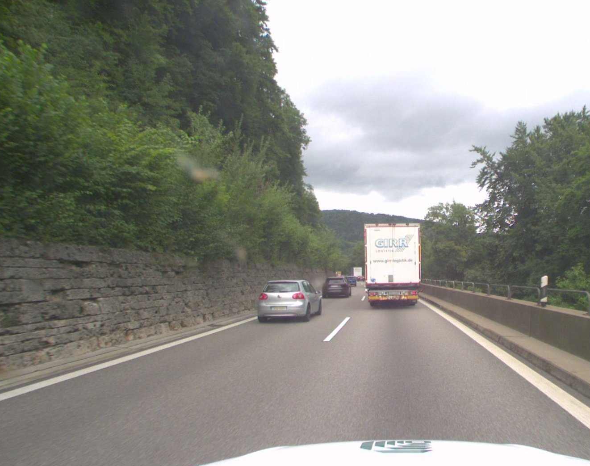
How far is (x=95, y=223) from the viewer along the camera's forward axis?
454 inches

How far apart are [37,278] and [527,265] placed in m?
28.7

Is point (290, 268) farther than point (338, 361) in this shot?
Yes

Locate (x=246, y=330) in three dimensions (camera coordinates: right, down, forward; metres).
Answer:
(-1.32, 2.86, 13.21)

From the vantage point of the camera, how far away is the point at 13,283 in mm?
8743

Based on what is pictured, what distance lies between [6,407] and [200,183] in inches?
438

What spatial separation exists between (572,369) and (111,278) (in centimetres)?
1010

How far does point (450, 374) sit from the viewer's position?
6.10m

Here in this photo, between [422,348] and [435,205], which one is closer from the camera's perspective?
[422,348]

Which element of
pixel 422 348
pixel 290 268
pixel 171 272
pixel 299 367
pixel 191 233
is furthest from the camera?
pixel 290 268

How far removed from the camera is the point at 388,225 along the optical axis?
19.0 metres

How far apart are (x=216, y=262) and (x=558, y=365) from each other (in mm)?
13939

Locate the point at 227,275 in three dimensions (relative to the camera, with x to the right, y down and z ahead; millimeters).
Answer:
(-2541, 1759, 18533)

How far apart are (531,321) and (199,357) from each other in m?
7.00

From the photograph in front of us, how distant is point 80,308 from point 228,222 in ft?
31.2

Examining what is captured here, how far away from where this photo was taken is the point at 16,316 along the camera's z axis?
8558 mm

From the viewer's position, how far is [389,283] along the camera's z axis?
18.8m

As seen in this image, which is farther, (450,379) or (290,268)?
(290,268)

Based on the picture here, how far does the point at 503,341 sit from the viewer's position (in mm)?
8473

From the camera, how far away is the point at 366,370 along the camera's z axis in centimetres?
679

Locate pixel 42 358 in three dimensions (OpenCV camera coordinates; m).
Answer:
(-4.34, 2.25, 8.72)

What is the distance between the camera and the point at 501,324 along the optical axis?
11004 mm

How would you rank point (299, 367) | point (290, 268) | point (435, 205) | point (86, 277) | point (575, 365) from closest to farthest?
1. point (575, 365)
2. point (299, 367)
3. point (86, 277)
4. point (290, 268)
5. point (435, 205)
